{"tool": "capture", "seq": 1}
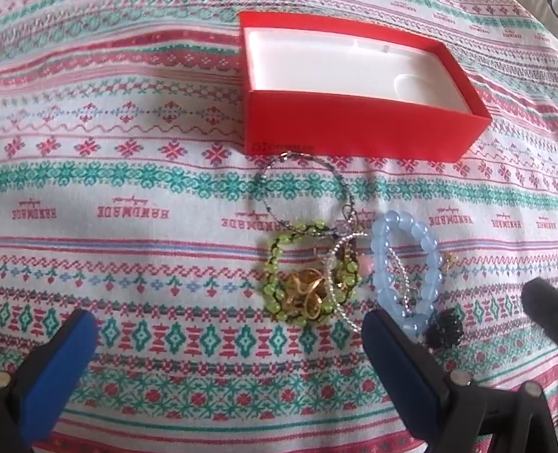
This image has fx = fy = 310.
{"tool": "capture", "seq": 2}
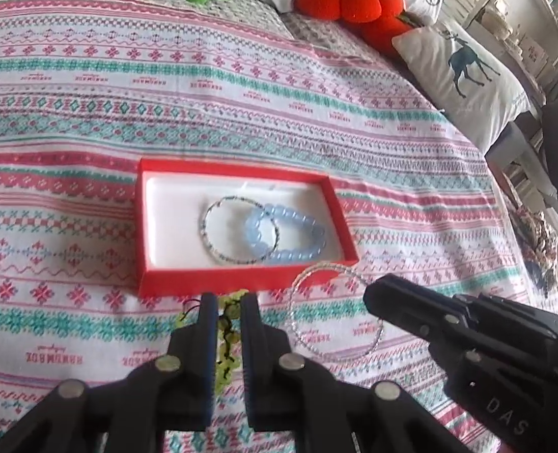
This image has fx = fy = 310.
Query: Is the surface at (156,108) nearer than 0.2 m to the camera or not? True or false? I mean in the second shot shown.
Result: false
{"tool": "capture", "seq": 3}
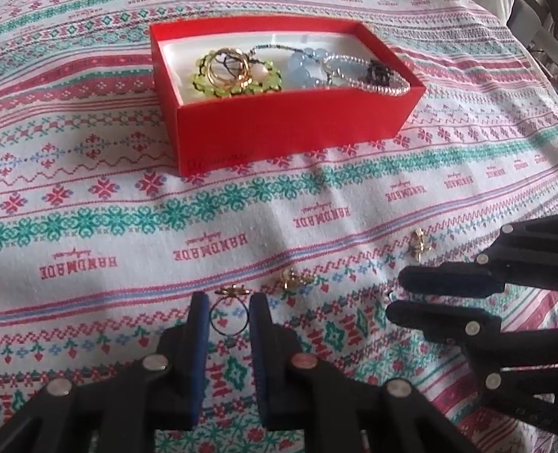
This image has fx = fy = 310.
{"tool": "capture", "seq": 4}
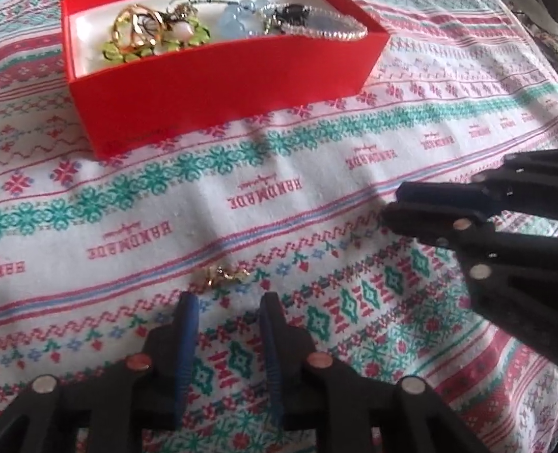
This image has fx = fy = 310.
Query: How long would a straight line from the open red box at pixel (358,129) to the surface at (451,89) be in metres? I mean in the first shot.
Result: 0.108 m
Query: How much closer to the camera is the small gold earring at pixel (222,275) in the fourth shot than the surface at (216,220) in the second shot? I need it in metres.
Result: 0.113 m
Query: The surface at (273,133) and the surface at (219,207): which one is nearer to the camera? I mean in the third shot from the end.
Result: the surface at (219,207)
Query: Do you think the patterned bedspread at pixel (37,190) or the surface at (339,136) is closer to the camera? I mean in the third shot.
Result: the patterned bedspread at pixel (37,190)
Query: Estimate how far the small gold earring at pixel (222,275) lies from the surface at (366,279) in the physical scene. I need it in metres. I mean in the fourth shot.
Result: 0.070 m
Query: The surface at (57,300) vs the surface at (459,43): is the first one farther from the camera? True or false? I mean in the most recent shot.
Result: false
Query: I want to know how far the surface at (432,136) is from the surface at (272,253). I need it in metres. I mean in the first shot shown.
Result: 0.140 m
